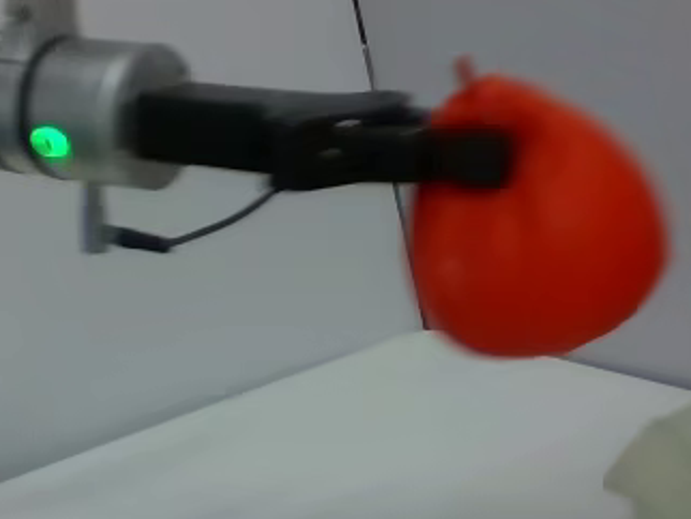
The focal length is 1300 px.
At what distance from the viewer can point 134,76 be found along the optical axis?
1.681 feet

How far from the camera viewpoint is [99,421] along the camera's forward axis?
969 millimetres

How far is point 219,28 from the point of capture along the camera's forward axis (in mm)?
975

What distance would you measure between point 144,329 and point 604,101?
0.380 m

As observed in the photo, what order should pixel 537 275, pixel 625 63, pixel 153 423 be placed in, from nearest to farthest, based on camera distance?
1. pixel 537 275
2. pixel 625 63
3. pixel 153 423

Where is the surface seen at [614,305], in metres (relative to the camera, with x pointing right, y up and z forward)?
(0.094, -0.017, 0.464)

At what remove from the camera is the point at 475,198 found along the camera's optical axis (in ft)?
1.546

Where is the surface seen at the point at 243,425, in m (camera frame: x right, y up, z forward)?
(-0.073, -0.120, 0.928)

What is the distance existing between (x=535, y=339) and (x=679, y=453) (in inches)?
6.19

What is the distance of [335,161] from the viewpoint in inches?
18.86

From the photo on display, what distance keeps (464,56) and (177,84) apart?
0.424 m

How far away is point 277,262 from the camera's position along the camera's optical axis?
101.6 centimetres

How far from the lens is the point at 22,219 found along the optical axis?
929 mm

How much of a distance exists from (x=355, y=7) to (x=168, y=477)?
0.396 m

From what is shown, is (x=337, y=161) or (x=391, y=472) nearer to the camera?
(x=337, y=161)

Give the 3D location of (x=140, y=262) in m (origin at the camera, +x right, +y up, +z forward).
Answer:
(-0.154, -0.002, 0.970)

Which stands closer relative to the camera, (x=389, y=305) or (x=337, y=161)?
(x=337, y=161)

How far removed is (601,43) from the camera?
0.787 metres

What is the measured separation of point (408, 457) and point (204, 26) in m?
0.370

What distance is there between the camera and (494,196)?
468 mm

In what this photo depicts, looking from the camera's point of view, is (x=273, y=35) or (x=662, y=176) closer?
(x=662, y=176)

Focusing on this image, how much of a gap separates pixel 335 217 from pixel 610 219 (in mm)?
583

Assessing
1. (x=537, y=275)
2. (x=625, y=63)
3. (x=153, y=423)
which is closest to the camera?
(x=537, y=275)
